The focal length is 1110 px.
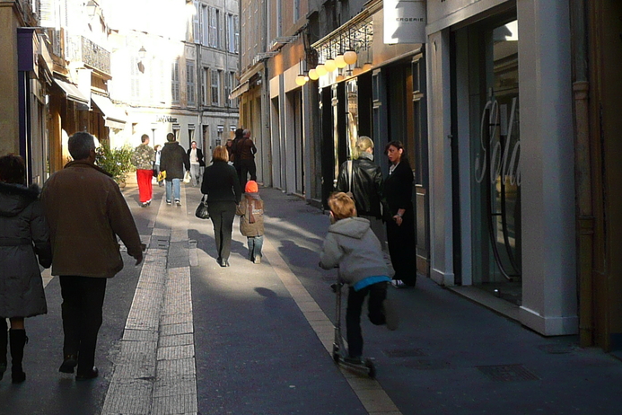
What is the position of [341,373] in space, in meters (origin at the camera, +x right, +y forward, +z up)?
(0.20, 7.82, -1.13)

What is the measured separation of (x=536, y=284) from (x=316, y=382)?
2.54m

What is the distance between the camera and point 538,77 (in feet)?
29.8

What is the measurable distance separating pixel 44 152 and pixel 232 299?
753 inches

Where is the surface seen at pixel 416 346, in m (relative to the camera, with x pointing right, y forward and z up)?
(0.80, 8.85, -1.06)

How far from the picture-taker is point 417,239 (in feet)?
46.8

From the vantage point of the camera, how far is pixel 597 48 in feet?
27.5

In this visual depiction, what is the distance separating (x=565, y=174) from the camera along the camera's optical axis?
29.6 feet

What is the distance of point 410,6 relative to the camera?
1262 centimetres

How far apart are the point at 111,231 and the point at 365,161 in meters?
5.86

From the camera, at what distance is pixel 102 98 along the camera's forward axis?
4045 cm

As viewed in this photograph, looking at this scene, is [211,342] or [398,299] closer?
[211,342]

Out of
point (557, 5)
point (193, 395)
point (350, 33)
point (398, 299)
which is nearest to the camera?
point (193, 395)

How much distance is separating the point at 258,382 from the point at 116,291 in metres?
4.82

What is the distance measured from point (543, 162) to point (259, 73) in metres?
26.7

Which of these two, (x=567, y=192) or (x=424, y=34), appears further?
(x=424, y=34)

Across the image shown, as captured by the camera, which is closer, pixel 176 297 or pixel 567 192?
pixel 567 192

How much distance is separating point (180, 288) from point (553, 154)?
472cm

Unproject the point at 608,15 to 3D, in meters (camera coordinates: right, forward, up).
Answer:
(2.13, 8.27, 1.39)

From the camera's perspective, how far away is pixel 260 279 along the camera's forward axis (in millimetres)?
12824

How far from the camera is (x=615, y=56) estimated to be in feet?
27.4

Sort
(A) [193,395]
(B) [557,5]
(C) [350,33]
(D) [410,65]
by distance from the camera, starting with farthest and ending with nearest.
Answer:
(C) [350,33] > (D) [410,65] > (B) [557,5] > (A) [193,395]

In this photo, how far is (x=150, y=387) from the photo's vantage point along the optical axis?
7.46m
